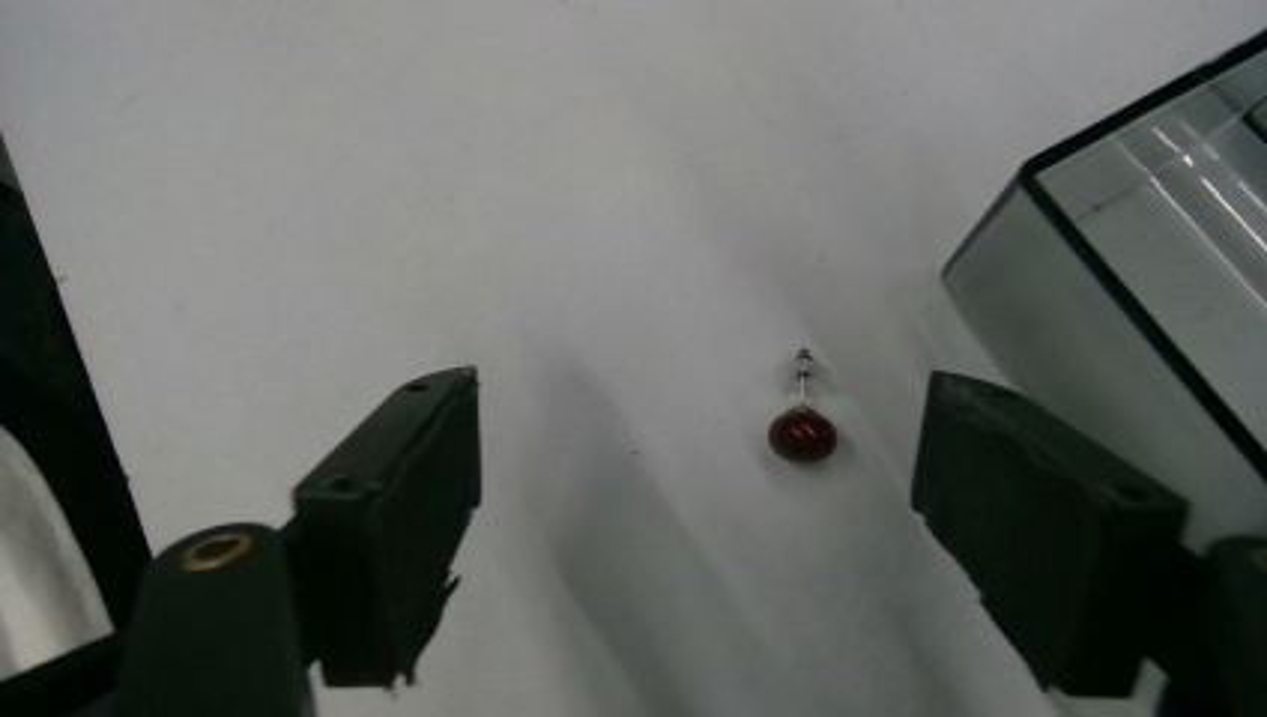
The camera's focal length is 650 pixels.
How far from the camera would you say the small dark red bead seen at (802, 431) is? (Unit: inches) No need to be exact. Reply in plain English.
The small dark red bead seen at (802, 431) sits 4 inches from the camera.
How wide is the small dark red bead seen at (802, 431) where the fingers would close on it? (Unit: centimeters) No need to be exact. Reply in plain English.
The small dark red bead seen at (802, 431) measures 1 centimeter across.
